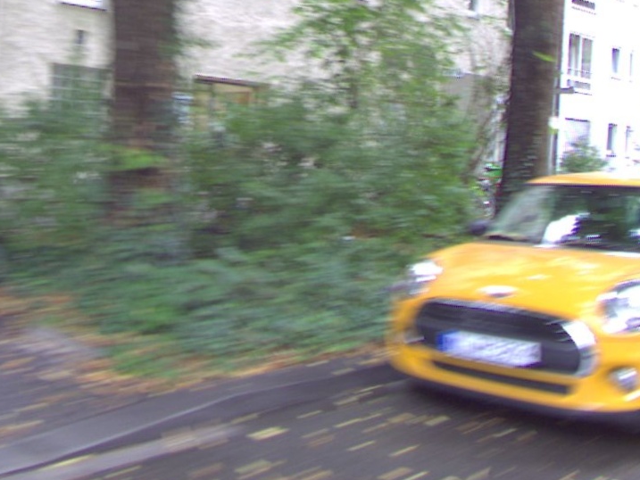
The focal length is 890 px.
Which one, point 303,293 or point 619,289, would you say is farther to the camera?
point 303,293

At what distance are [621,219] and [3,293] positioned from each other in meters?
5.01

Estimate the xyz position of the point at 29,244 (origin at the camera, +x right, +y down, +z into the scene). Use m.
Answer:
(-2.64, 0.05, 7.82)

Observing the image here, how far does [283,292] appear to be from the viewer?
6.99m

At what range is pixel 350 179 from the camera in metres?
7.79

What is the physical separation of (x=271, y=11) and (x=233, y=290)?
44.4ft

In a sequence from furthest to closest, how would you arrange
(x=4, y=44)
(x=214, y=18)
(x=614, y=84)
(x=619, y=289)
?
(x=614, y=84), (x=214, y=18), (x=4, y=44), (x=619, y=289)

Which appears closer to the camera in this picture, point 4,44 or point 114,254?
point 114,254

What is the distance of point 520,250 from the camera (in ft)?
18.9

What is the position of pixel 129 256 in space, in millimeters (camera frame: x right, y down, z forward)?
(-1305, 120, 6023)

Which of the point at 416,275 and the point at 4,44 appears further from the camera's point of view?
the point at 4,44

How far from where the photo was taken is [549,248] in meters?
5.75

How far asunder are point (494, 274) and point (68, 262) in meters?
3.67

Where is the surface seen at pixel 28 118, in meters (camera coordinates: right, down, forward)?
(-2.57, -1.02, 7.49)

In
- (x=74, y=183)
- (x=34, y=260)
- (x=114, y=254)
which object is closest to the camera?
(x=114, y=254)

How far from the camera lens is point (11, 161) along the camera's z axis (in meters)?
7.96

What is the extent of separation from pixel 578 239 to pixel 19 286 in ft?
13.2

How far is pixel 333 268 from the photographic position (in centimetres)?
706

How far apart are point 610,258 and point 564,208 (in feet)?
6.51

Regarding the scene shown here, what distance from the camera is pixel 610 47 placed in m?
32.4

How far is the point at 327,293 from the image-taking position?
7.18m

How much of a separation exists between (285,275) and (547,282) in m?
2.36

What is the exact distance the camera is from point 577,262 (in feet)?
17.9
